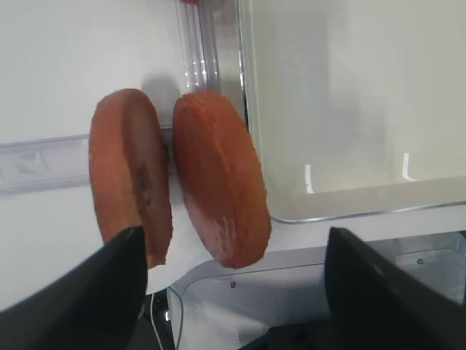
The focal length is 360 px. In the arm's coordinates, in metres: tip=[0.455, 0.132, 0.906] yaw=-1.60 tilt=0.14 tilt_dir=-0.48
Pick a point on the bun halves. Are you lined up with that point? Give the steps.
Bun halves: pixel (219, 179)
Spot straight below the gripper: (230, 203)
Gap right in the image: about -0.004 m
Gap up in the image: about 0.007 m
Image right, in the arm's axes = (cos(yaw), sin(yaw)) = (cos(-1.60), sin(-1.60)) = (-0.029, -1.000)
Image up, in the arm's axes = (-sin(yaw), cos(yaw)) = (1.000, -0.029)
Move = gap right * image right + gap up * image up = -0.004 * (-0.029, -1.000) + 0.007 * (1.000, -0.029) = (0.007, 0.004) m
New position = tip + move = (0.455, 0.132) + (0.007, 0.004) = (0.462, 0.136) m
Distance to move = sqrt(0.007^2 + 0.004^2) = 0.008 m
Lined up (within 0.02 m)? 0.008 < 0.02, so yes
